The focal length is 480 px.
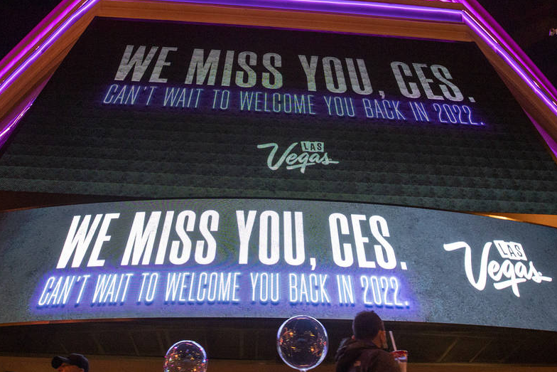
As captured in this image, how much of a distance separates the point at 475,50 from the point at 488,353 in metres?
7.01

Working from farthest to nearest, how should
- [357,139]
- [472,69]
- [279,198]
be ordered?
1. [472,69]
2. [357,139]
3. [279,198]

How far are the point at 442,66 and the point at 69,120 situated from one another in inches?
290

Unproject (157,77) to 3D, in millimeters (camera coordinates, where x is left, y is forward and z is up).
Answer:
(2213, 8755, 1990)

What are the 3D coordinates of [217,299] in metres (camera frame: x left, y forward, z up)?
(0.67, 5.37, -1.24)

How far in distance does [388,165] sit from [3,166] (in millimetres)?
5674

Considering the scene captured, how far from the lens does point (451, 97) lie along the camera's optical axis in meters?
9.12

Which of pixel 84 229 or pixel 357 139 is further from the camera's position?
pixel 357 139

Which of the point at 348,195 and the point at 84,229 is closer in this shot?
the point at 84,229

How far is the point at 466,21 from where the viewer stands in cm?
1072

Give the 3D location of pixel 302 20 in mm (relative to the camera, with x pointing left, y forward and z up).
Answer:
(-542, 10534, 3747)

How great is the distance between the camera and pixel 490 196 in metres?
7.32

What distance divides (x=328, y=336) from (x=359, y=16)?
25.0ft

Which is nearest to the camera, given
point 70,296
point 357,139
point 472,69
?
point 70,296

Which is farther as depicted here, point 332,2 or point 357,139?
point 332,2

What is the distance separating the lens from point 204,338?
222 inches

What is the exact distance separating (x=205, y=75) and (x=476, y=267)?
5.80 metres

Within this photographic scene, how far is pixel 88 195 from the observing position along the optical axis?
685 centimetres

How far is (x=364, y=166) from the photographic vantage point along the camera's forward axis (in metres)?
7.60

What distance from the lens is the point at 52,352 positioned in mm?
5992

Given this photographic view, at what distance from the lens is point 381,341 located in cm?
303

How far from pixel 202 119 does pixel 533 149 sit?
5818 mm

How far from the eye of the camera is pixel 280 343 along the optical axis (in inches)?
172
